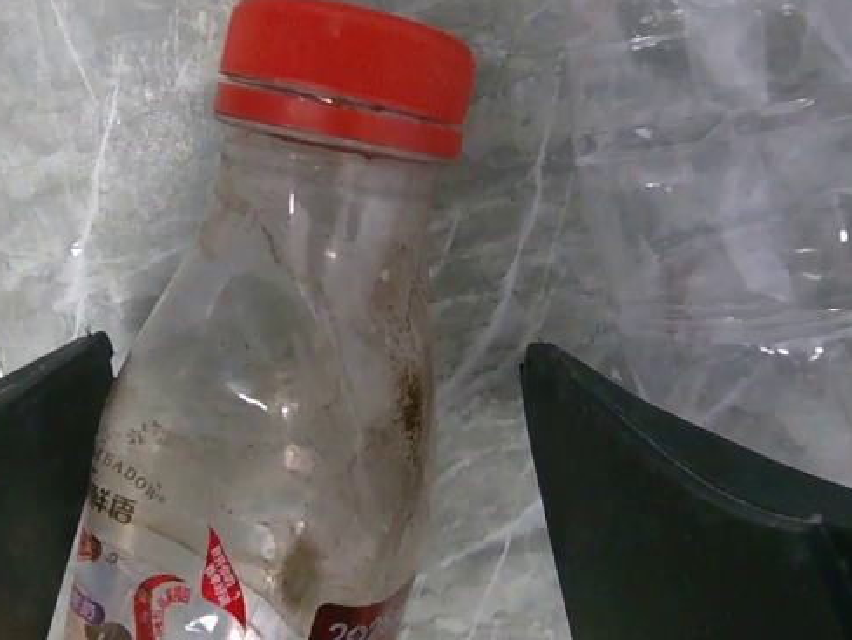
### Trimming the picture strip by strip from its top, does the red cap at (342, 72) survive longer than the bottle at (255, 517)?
No.

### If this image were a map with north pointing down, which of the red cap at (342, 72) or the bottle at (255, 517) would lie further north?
The bottle.

